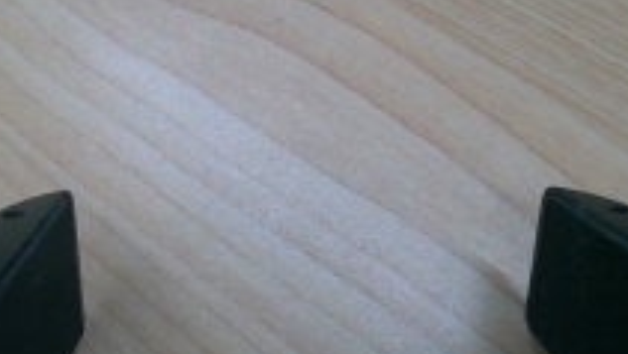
how far past the surface at (x=52, y=298) is the surface at (x=239, y=263), depth-wise
No need to be exact.
Close to 3 centimeters.
Range to the surface at (x=34, y=102)? No need to be exact.
Roughly 12 centimeters.
How far away from the viewer does the surface at (x=421, y=147) sit? No need to be exact.
I'd say 12 centimeters.
please estimate depth for the surface at (x=135, y=227)
No need to be exact.
Somewhere near 11 centimeters.
